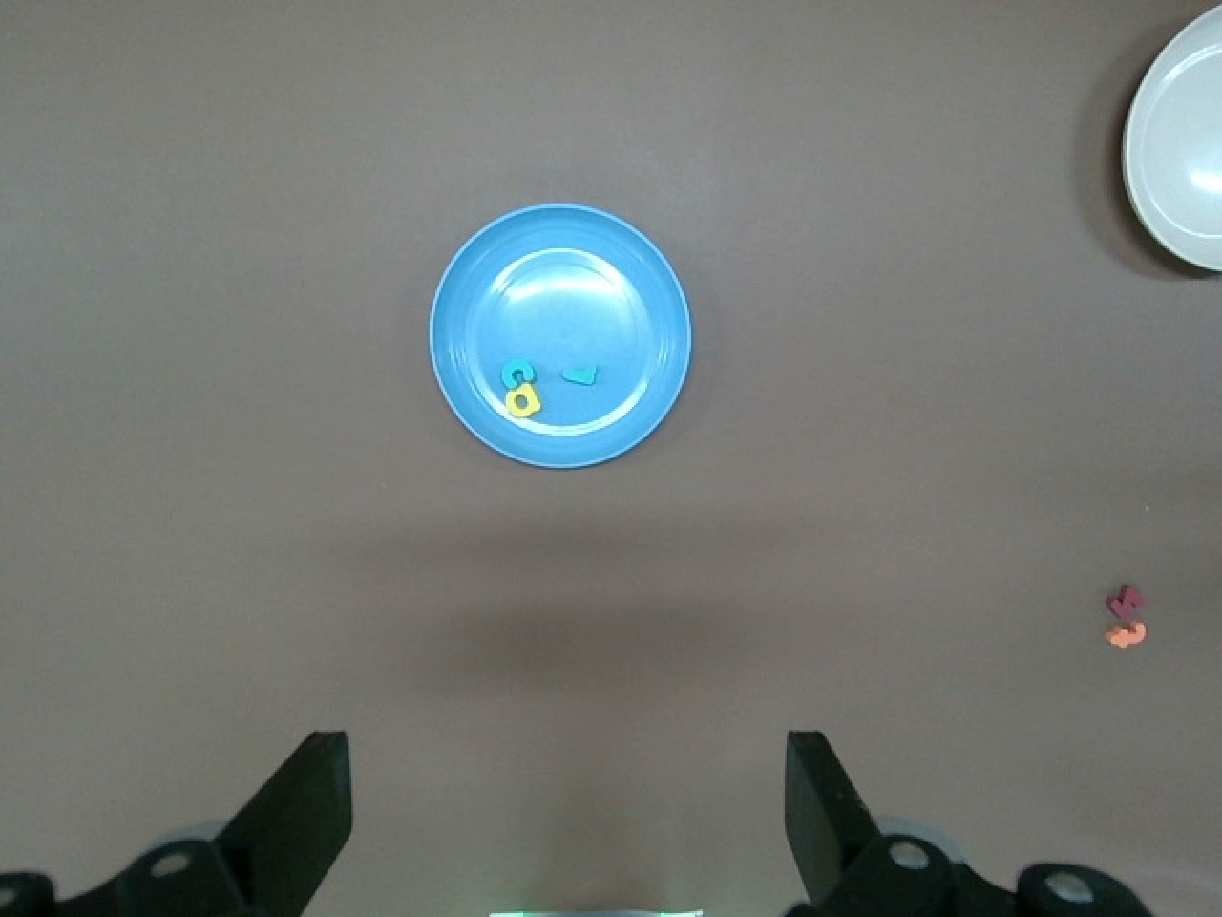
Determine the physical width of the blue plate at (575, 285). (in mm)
199 mm
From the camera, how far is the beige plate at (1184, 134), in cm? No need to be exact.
56 cm
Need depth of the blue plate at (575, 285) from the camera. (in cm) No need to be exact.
57 cm
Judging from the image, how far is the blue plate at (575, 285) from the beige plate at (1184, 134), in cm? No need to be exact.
48 cm
